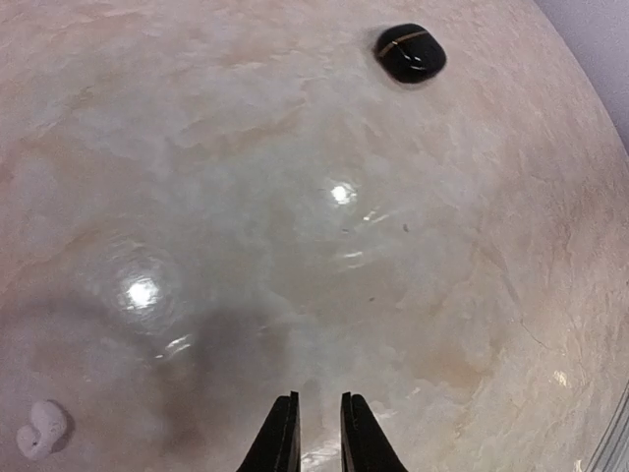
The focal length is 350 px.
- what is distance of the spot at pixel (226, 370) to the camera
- Estimated at 5.4 in.
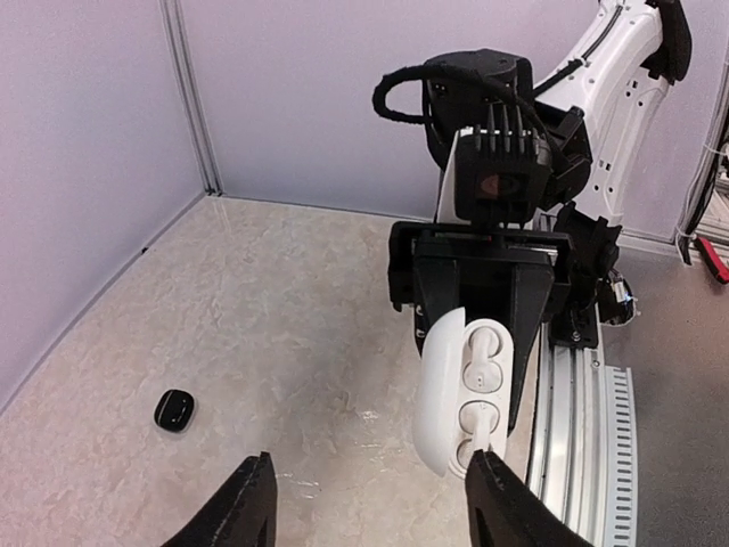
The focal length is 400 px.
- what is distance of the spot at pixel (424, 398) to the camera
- Estimated at 5.4 in.
